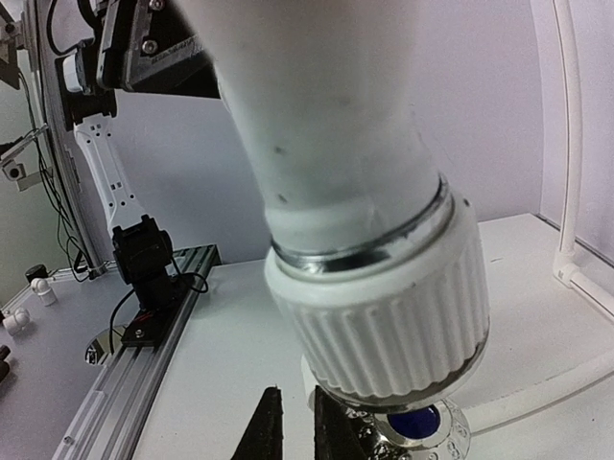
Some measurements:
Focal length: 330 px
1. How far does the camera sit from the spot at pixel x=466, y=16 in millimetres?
504 mm
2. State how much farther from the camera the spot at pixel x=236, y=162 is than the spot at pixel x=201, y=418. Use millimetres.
302 mm
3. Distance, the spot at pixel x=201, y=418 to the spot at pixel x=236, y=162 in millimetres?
454 mm
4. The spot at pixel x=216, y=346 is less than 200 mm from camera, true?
No
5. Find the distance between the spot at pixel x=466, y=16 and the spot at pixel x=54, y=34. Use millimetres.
870 mm
